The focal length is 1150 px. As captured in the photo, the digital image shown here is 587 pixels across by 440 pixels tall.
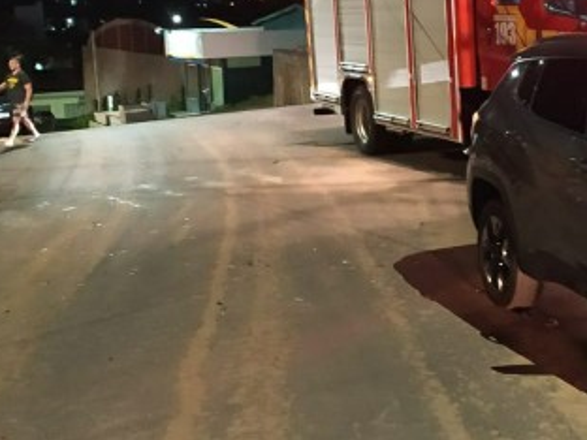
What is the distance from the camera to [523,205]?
21.9ft

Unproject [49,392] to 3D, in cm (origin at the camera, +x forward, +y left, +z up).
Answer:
(652, 131, -93)

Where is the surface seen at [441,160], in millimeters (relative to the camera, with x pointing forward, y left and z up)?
(14881, -1928, 773)

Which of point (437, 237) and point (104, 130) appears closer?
point (437, 237)

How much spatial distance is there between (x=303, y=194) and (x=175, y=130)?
31.8ft

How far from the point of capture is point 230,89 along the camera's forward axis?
44091 millimetres

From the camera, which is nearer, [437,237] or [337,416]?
[337,416]

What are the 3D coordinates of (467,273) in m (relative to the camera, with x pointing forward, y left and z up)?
(8.60, -1.31, -0.41)

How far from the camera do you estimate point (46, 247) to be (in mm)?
10908

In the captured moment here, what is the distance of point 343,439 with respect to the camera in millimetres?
5417

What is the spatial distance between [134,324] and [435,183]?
5889 millimetres

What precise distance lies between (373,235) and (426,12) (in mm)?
3843

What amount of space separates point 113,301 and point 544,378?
362 cm

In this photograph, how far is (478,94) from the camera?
12.4 meters

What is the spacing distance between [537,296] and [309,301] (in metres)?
1.69

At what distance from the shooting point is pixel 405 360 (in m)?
6.59

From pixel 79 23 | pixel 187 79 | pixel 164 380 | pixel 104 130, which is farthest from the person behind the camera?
pixel 79 23

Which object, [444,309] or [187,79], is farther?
[187,79]

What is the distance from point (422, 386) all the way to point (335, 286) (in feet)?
8.07

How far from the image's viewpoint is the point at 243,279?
29.5 feet

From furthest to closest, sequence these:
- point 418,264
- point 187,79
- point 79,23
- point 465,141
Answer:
1. point 79,23
2. point 187,79
3. point 465,141
4. point 418,264

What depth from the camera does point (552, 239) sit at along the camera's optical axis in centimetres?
629

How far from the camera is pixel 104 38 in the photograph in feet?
173
